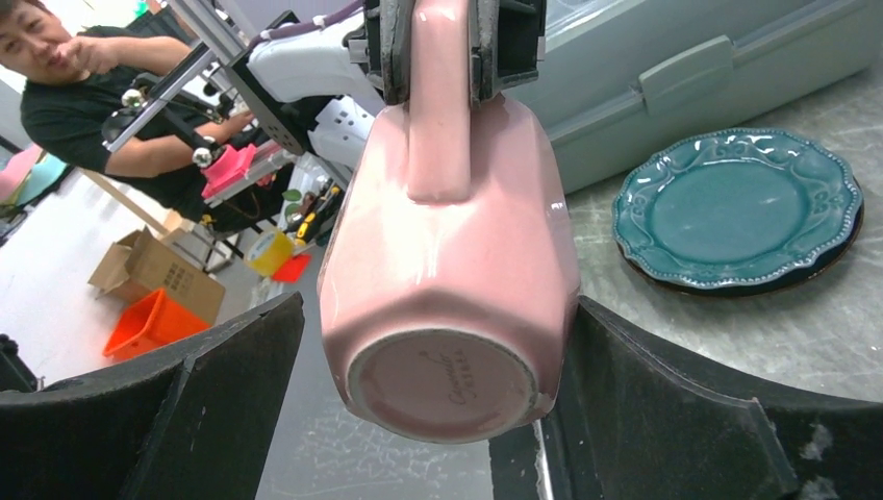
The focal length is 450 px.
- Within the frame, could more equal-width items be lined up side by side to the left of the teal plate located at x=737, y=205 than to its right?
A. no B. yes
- B
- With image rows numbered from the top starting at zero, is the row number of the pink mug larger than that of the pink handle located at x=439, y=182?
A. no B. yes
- B
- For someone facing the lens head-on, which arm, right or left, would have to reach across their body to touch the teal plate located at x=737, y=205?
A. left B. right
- B
